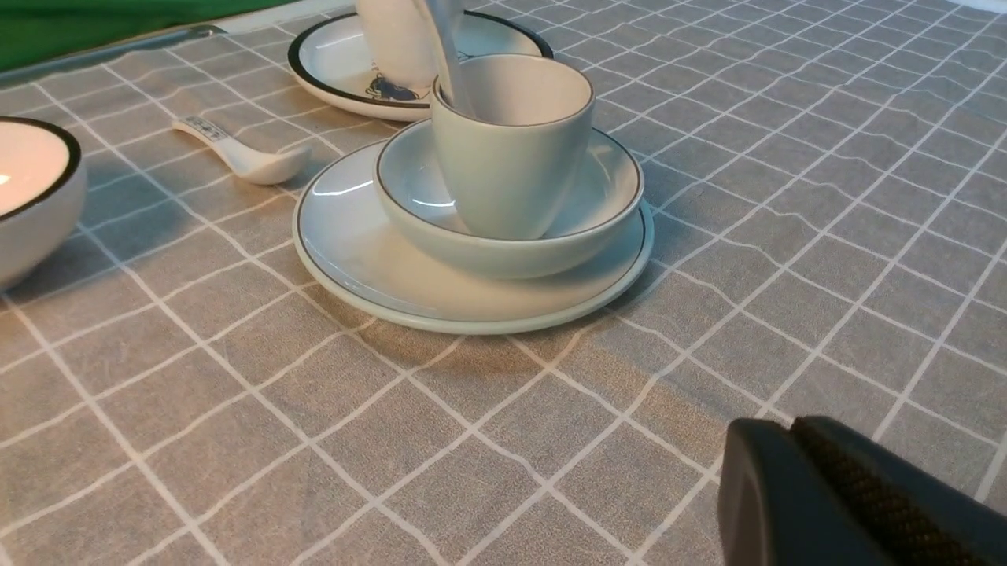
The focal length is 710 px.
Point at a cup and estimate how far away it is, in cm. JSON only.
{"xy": [512, 152], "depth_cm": 30.0}
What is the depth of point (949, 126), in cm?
51.4
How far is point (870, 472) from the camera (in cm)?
9.5
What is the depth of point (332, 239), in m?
0.353
